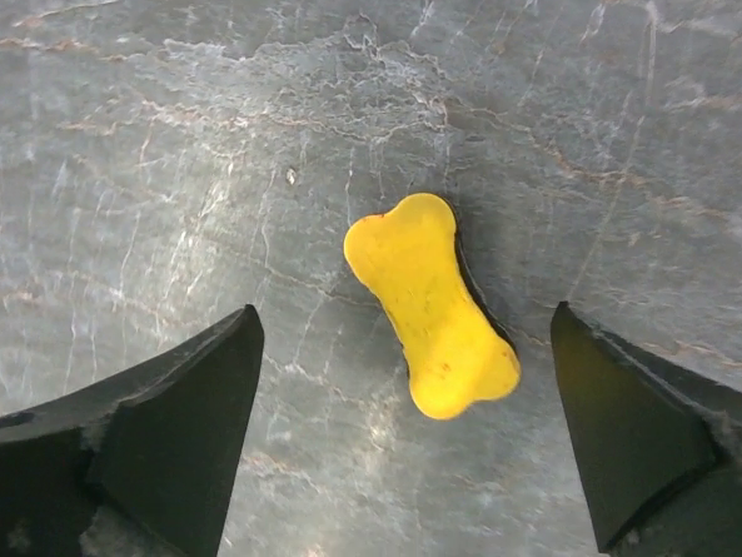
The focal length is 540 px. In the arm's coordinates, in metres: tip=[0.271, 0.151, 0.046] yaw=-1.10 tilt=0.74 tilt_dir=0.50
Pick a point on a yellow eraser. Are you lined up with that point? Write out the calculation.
Yellow eraser: pixel (402, 255)
Where the gripper would land if lowered vertically: (409, 301)
Offset right in the picture ≈ -0.002 m
Offset up in the picture ≈ 0.014 m
Picture right, in the arm's axes = (cos(yaw), sin(yaw)) = (cos(-1.10), sin(-1.10)) = (0.454, -0.891)
Picture up, in the arm's axes = (-sin(yaw), cos(yaw)) = (0.891, 0.454)
Move = offset right × picture right + offset up × picture up = -0.002 × (0.454, -0.891) + 0.014 × (0.891, 0.454) = (0.012, 0.008) m
New position = tip + move = (0.271, 0.151) + (0.012, 0.008) = (0.283, 0.159) m
Distance to move = √(0.012² + 0.008²) = 0.014 m
Lined up (within 0.02 m)? 0.014 < 0.02, so yes
